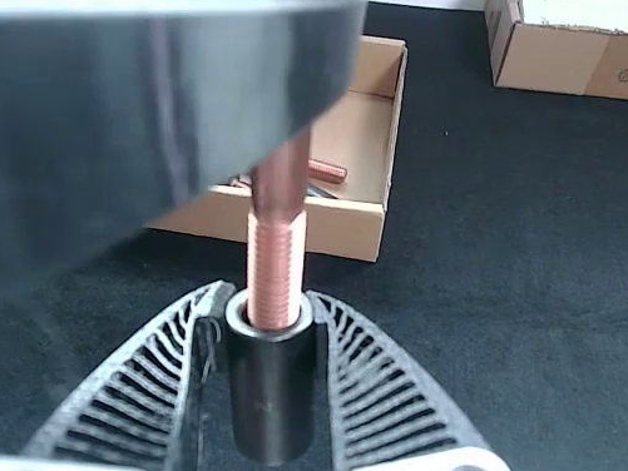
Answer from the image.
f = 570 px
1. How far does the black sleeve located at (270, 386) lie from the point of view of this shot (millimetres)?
119 mm.
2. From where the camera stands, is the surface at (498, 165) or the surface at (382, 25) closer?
The surface at (498, 165).
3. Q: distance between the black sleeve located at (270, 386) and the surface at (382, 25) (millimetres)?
409 mm.
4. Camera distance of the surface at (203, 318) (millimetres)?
115 mm.
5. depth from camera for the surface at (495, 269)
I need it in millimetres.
318 mm.
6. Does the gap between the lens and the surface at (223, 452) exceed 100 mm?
Yes.
